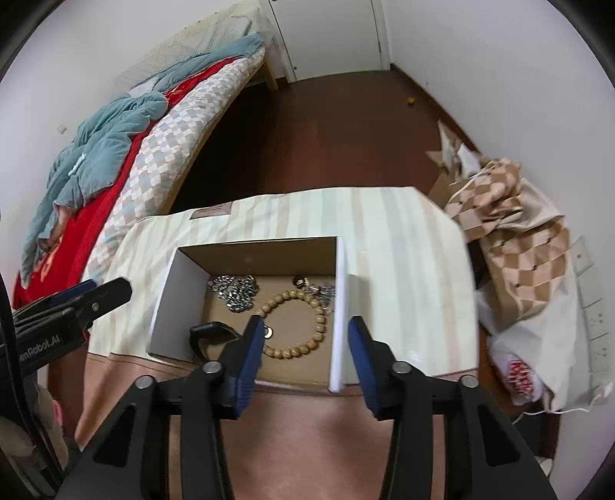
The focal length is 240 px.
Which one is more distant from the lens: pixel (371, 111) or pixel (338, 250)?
pixel (371, 111)

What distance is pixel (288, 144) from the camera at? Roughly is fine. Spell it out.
one hundred sixteen centimetres

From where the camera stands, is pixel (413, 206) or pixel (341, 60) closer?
pixel (413, 206)

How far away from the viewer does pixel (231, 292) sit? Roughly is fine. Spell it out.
twenty-six centimetres

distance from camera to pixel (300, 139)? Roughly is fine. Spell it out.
one hundred sixteen centimetres

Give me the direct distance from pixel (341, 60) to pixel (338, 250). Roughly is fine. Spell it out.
two hundred eighteen centimetres

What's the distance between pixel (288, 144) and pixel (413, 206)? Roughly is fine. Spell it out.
one hundred nine centimetres

